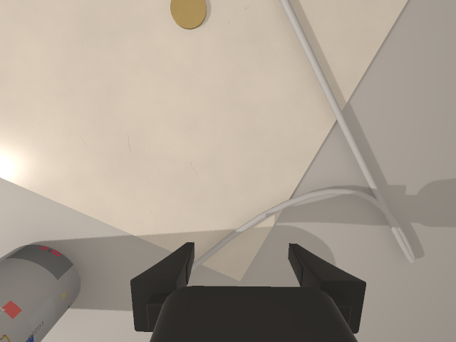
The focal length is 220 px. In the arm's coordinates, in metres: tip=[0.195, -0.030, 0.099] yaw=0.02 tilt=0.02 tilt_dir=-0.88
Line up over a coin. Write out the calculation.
Coin: at (188, 13)
Going straight down, the gripper lands at: (238, 223)
Gap right in the image ≈ -0.036 m
Gap up in the image ≈ 0.152 m
Image right, in the arm's axes = (cos(yaw), sin(yaw)) = (cos(0.02), sin(0.02)) = (1.000, 0.020)
Image up, in the arm's axes = (-sin(yaw), cos(yaw)) = (-0.020, 1.000)
Move = gap right × image right + gap up × image up = -0.036 × (1.000, 0.020) + 0.152 × (-0.020, 1.000) = (-0.039, 0.151) m
Target = tip + move = (0.195, -0.030) + (-0.039, 0.151) = (0.156, 0.121) m
Distance to move = √((-0.039)² + 0.151²) = 0.156 m
Lined up before moving (within 0.02 m)? 0.156 ≥ 0.02, so no
